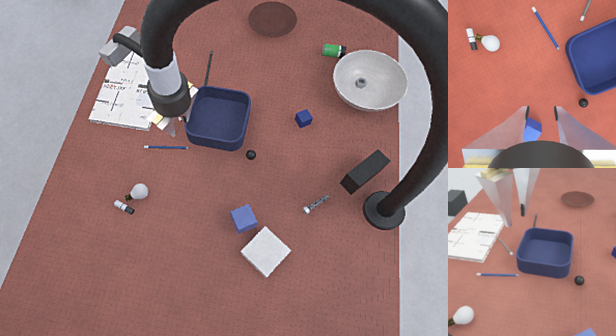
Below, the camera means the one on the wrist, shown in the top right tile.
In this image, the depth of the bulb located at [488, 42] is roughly three hundred thirty-five millimetres.
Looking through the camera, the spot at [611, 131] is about four hundred twenty-eight millimetres away.
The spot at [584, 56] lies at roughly three hundred sixty-five millimetres from the camera.
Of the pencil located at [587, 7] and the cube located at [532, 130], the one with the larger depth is the cube.
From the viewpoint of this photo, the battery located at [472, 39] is three hundred fifty-nine millimetres away.
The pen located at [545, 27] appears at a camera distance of three hundred forty-seven millimetres.
